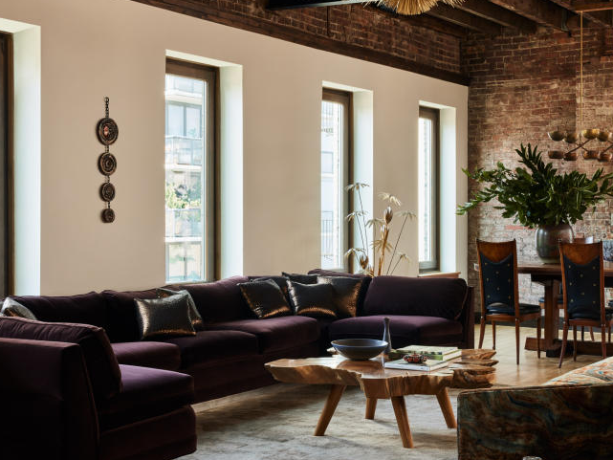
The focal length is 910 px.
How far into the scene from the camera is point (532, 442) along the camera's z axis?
337 cm

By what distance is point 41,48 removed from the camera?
6126 millimetres

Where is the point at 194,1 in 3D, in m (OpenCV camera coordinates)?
(-0.91, -1.85, 7.41)

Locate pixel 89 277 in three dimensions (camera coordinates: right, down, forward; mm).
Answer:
(-1534, 338, 6515)

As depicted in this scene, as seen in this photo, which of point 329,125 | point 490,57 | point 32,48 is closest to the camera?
point 32,48

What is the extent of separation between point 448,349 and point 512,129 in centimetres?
600

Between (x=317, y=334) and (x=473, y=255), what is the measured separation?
15.4 feet

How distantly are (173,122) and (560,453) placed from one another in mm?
4990

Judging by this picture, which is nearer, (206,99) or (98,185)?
(98,185)

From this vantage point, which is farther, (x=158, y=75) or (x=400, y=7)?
(x=158, y=75)

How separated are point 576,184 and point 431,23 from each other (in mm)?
3184

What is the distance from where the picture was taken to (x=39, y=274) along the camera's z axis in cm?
613

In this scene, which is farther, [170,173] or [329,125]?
[329,125]

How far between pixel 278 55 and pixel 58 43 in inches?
97.0

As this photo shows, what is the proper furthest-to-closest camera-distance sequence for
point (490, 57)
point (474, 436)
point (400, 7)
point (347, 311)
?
point (490, 57) > point (347, 311) > point (400, 7) > point (474, 436)

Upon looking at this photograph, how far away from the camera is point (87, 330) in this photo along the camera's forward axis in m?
4.17

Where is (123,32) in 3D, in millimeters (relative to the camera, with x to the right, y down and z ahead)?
(-1342, -1456, 6736)

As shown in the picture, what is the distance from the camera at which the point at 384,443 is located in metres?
5.12

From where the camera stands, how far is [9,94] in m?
6.27

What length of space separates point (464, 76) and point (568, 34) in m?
1.35

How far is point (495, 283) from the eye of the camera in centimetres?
793

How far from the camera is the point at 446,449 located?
16.4ft

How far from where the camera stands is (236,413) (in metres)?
5.98
